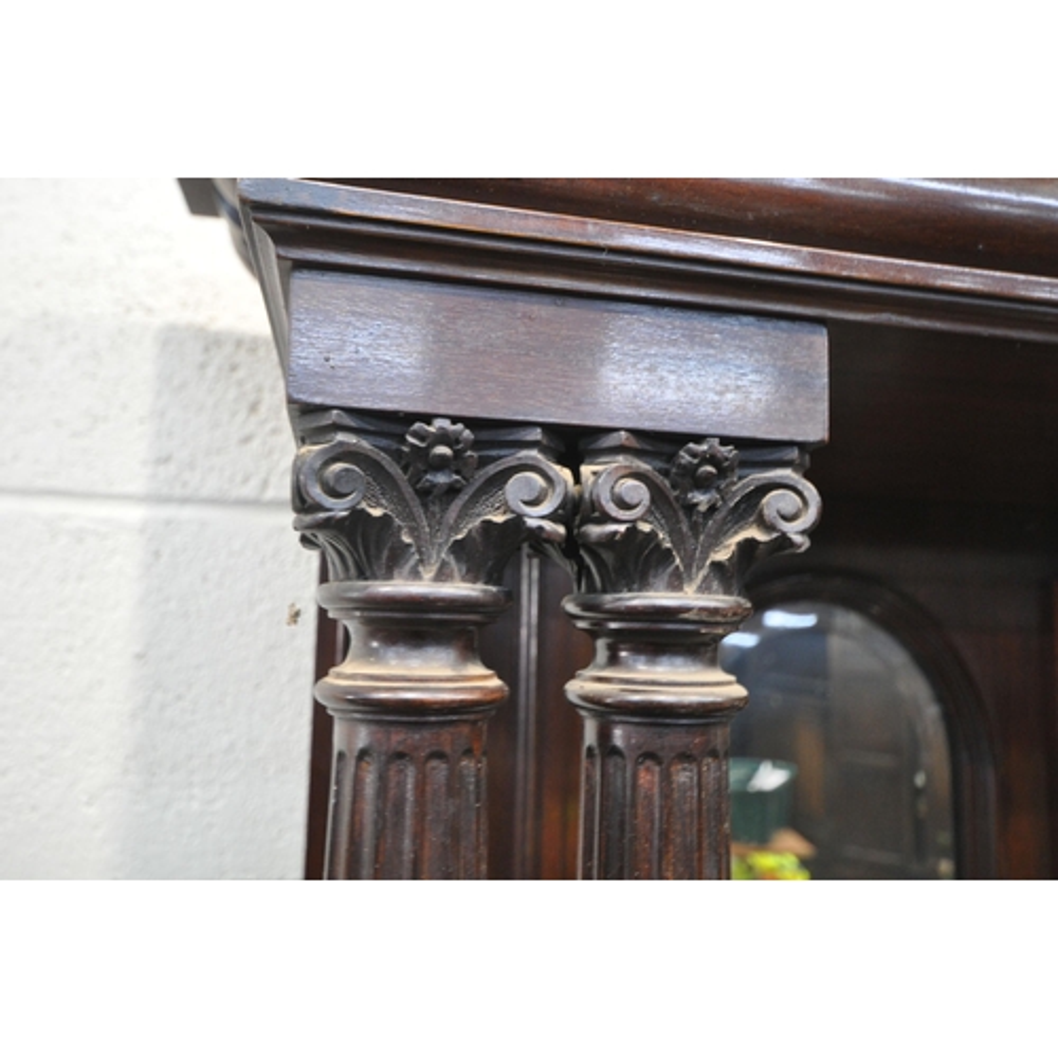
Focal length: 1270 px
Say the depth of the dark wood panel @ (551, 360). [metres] 0.429 m
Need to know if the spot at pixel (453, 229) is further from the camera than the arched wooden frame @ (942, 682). No
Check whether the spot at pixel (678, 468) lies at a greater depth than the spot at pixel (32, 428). No
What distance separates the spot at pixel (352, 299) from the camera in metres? 0.415 m
